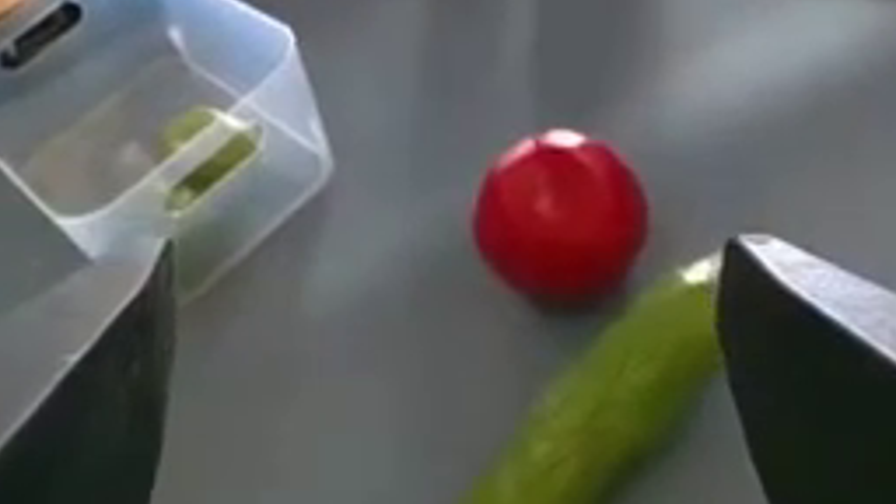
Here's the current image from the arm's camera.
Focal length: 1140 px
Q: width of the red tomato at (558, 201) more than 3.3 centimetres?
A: Yep
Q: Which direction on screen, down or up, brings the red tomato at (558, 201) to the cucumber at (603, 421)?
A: Down
